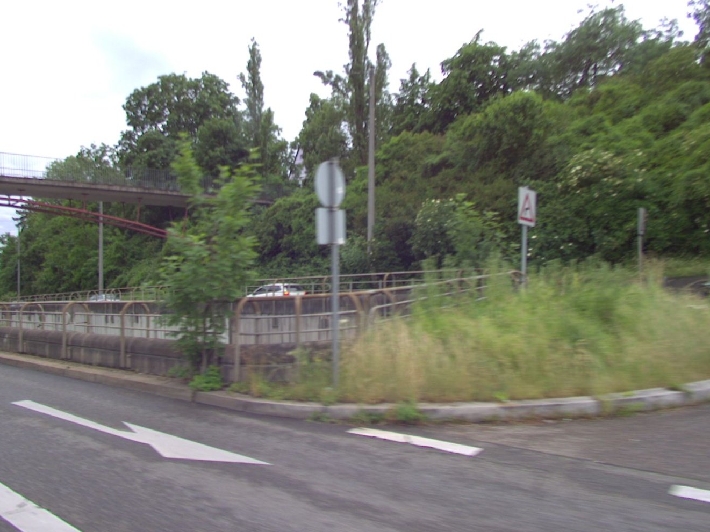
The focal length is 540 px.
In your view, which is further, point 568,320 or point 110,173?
point 110,173

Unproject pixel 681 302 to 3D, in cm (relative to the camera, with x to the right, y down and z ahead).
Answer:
(552, 62, 992)

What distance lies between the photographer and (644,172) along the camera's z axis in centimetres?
2251

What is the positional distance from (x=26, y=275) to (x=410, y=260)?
62.1 m

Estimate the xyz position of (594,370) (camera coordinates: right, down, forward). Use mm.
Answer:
(2851, 1238, 6844)

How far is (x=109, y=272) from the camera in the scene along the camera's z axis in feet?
173

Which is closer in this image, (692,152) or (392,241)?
(692,152)

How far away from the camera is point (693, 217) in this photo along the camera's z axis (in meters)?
21.1

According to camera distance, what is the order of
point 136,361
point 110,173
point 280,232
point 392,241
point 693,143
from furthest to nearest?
1. point 110,173
2. point 280,232
3. point 392,241
4. point 693,143
5. point 136,361

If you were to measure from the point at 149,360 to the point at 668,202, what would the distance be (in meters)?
20.4

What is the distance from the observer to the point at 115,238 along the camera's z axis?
1987 inches

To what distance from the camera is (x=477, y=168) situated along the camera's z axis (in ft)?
96.5

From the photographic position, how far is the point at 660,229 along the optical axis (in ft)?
69.7

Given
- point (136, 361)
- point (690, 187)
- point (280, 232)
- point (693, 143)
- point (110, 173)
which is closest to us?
point (136, 361)

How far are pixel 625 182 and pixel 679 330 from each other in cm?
1653

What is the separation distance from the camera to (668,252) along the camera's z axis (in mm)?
21569

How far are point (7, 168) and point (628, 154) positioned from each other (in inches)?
1255

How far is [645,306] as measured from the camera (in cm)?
857

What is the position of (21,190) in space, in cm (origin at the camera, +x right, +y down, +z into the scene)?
(-1808, -403, 2730)

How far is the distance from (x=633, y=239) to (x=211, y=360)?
1949 cm

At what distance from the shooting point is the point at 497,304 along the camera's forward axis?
10.3 m

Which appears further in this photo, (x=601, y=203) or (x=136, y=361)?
(x=601, y=203)

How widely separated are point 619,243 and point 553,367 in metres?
16.9
